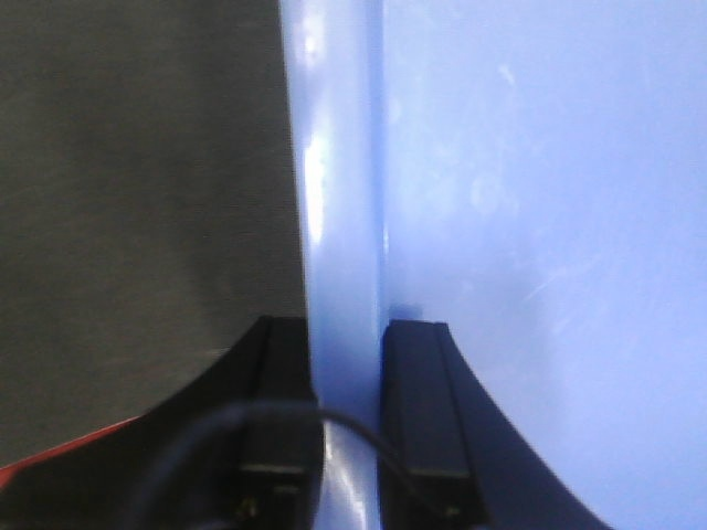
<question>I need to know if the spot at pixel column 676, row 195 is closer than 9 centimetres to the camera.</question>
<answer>no</answer>
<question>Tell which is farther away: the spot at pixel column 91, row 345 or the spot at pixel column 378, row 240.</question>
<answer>spot at pixel column 91, row 345</answer>
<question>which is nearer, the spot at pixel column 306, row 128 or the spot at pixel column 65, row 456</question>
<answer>spot at pixel column 65, row 456</answer>
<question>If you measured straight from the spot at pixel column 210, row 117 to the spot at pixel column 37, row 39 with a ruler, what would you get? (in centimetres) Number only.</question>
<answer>10.0</answer>
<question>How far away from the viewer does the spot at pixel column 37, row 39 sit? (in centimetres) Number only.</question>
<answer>29.7</answer>
